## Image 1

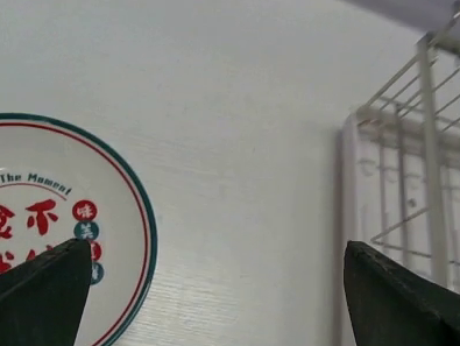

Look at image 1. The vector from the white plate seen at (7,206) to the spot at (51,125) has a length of 72 millimetres.
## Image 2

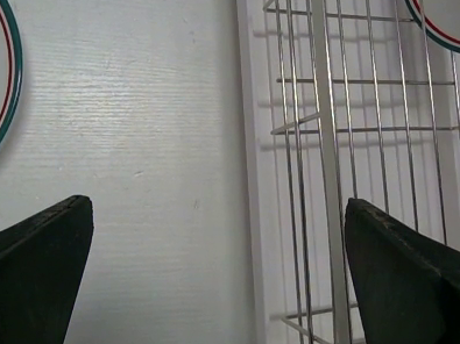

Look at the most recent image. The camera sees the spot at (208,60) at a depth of 355 millimetres.
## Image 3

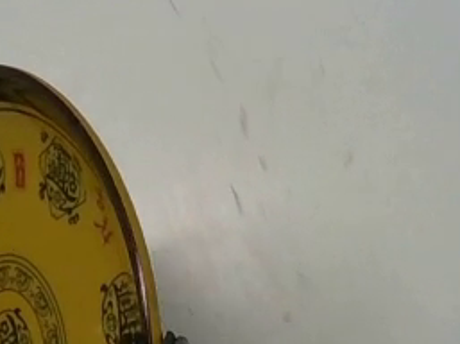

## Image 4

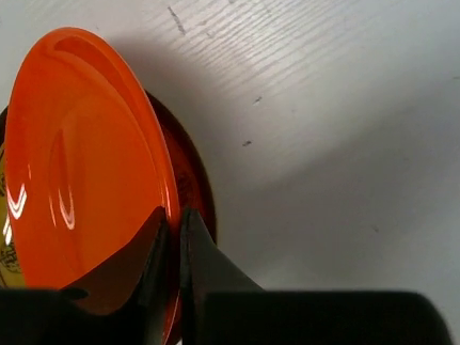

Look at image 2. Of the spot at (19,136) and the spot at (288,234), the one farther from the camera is the spot at (288,234).
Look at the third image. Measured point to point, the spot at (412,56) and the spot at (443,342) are 158 millimetres apart.
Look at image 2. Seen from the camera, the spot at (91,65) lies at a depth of 328 millimetres.
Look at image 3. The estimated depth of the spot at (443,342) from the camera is 363 millimetres.
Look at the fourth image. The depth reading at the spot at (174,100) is 209 millimetres.
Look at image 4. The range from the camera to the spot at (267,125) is 205 millimetres.
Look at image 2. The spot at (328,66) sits 233 millimetres from the camera.
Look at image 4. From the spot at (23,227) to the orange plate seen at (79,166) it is 45 millimetres.
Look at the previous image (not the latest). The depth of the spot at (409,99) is 401 millimetres.
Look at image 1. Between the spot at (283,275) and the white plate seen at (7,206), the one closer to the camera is the white plate seen at (7,206).
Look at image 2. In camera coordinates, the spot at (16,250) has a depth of 99 millimetres.
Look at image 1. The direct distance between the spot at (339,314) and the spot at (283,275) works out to 60 millimetres.
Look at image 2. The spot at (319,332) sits 361 millimetres from the camera.
